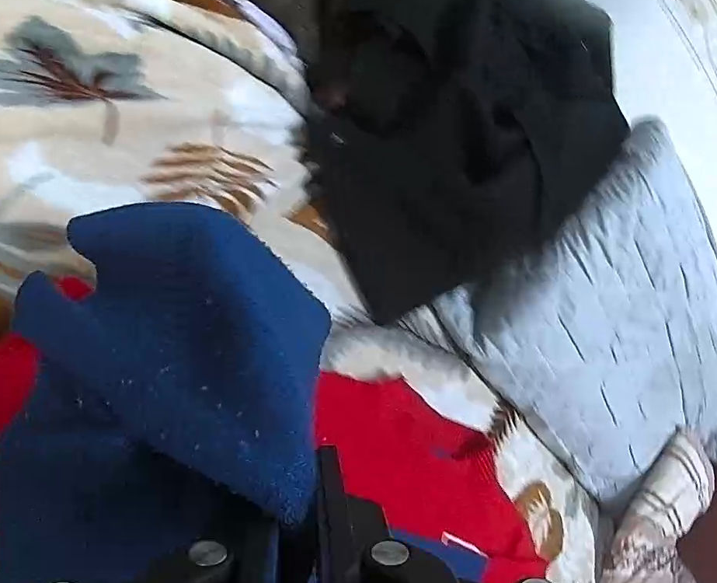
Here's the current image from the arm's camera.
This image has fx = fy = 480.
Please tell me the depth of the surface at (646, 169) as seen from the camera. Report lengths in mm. 442
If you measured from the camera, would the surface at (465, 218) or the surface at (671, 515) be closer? surface at (465, 218)
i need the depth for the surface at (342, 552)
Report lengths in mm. 75
